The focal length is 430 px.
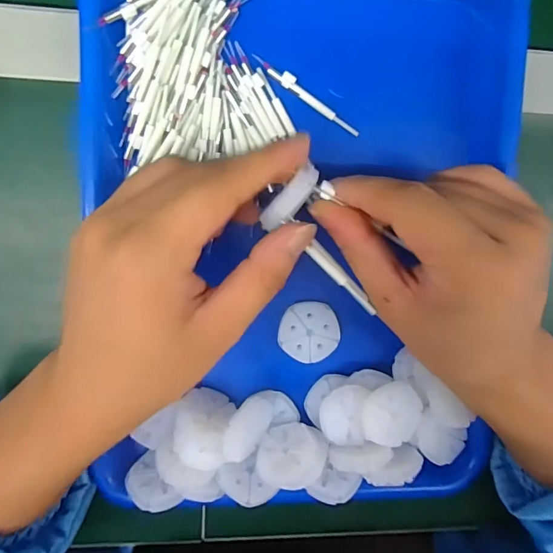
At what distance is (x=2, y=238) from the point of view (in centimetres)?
27.2

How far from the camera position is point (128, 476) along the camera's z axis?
0.273 meters

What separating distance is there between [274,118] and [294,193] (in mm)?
80

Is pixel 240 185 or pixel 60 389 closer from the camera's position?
pixel 240 185

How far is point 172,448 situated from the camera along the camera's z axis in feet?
0.858

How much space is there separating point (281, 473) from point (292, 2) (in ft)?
0.918

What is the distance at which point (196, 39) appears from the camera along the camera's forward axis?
0.763ft

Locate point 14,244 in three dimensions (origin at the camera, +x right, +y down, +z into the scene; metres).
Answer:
(-0.164, -0.021, 0.277)

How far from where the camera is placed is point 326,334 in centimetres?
28.1

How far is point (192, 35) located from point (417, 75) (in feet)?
0.456

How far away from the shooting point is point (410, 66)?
0.262 meters

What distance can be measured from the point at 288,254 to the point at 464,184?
3.83 inches

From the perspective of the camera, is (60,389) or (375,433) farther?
(375,433)

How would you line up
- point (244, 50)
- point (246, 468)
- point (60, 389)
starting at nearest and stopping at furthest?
point (60, 389)
point (244, 50)
point (246, 468)

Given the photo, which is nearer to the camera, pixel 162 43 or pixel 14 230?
pixel 162 43

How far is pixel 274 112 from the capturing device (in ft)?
0.834

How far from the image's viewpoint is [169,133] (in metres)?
0.245

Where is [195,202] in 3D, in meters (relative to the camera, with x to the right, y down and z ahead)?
(-0.033, -0.031, 0.175)

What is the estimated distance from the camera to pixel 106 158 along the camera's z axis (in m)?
0.241

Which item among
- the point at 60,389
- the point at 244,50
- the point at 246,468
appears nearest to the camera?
the point at 60,389

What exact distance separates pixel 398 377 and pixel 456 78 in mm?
191

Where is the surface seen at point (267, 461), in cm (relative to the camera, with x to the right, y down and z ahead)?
(-0.5, 10.8, 26.9)

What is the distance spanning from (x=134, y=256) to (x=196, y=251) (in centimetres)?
2.4
